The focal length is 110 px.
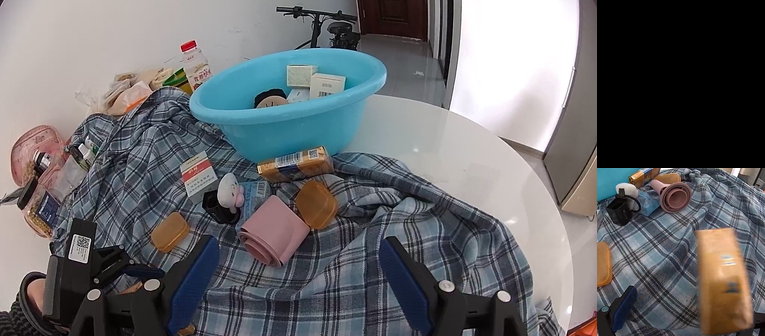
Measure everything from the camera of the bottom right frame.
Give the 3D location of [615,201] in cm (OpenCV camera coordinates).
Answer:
(-10.4, -8.4, 13.4)

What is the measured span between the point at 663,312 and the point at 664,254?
72 mm

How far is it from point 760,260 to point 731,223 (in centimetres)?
8.9

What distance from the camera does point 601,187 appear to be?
0.145 m

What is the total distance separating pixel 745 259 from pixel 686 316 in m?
0.111

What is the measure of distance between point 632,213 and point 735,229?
19.0cm

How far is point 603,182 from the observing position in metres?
0.137

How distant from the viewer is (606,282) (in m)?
0.104

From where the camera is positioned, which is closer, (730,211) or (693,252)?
(693,252)

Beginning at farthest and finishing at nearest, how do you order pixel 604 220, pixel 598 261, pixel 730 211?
pixel 730 211 > pixel 604 220 > pixel 598 261

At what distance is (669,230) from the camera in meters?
0.161

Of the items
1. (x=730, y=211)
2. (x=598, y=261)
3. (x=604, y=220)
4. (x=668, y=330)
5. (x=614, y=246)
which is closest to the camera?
(x=668, y=330)

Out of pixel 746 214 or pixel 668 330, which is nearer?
pixel 668 330

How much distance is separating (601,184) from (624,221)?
112 mm

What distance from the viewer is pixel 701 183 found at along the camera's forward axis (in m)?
0.198

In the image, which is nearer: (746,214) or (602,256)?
(602,256)

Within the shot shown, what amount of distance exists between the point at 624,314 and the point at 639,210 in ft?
0.506

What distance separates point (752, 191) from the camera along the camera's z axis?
10.78 inches

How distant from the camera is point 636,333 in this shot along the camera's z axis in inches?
2.80

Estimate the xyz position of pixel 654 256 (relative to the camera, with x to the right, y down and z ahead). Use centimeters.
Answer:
(-3.4, 0.6, 13.6)

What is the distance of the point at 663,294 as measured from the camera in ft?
0.371

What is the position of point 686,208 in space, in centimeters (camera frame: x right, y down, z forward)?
(1.2, -8.4, 19.3)

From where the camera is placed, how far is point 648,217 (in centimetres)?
16.9
